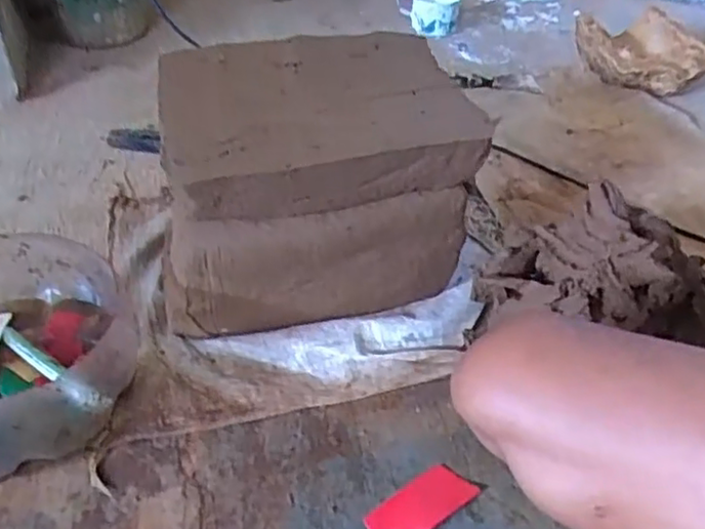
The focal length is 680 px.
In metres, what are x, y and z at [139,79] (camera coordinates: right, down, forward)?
(-0.398, -0.346, 1.263)

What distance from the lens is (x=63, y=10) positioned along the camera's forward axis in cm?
130.4

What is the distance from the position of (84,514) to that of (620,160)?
914 millimetres

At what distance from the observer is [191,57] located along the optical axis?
29.79 inches

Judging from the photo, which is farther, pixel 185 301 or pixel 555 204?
pixel 555 204

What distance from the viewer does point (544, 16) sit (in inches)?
60.67

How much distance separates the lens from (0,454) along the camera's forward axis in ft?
1.881

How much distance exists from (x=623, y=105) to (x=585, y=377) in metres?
0.899

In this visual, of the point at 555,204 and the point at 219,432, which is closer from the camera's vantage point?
the point at 219,432

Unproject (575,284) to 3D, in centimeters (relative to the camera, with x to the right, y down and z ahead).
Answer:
(22.6, 2.0, 68.4)

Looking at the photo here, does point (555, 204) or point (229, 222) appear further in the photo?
point (555, 204)

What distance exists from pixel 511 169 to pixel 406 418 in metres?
0.506

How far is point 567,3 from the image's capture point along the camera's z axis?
65.88 inches

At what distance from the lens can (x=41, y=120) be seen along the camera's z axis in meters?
1.155

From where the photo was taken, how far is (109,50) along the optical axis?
4.379 ft

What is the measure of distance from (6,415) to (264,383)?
258mm

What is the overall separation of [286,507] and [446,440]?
0.573 feet

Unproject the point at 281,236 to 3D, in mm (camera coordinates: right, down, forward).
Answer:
(-72, -29, 686)

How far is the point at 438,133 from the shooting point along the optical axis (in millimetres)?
660

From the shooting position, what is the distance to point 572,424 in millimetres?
419

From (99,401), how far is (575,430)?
1.405 ft

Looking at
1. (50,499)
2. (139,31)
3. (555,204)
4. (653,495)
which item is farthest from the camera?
(139,31)

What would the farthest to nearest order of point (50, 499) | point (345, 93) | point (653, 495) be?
point (345, 93) → point (50, 499) → point (653, 495)
